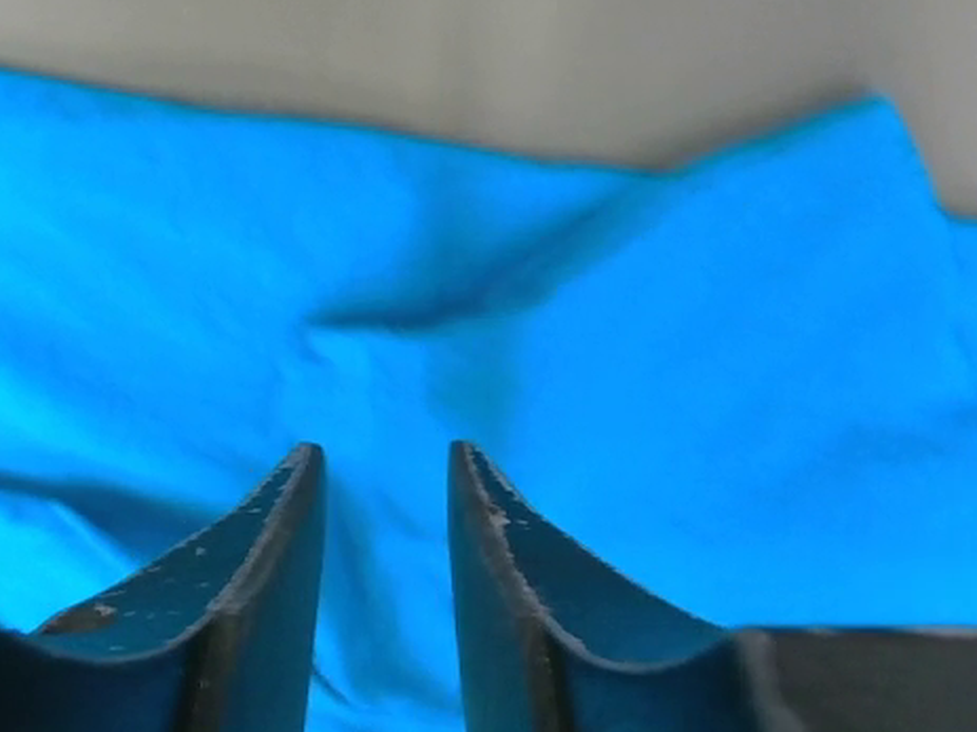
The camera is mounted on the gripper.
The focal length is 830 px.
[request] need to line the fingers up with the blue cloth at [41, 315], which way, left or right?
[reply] left
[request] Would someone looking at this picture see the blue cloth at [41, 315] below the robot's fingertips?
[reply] no
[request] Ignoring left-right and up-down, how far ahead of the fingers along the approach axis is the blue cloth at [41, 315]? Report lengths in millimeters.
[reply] 58 millimeters
